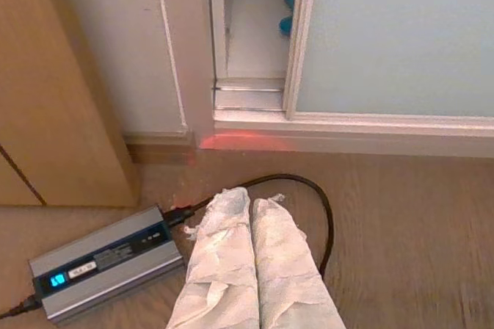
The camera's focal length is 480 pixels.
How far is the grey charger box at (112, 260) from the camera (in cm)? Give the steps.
Physical span: about 22.7 cm
Endpoints: (37, 296), (171, 234)
Span in pixels = sqrt((171 - 37)^2 + (296 - 234)^2) = 148 px
Depth = focal length * physical span / span in pixels = 480 * 22.7 / 148 = 73.6 cm
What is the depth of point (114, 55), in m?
0.663
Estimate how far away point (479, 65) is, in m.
0.673
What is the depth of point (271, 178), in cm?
84.5
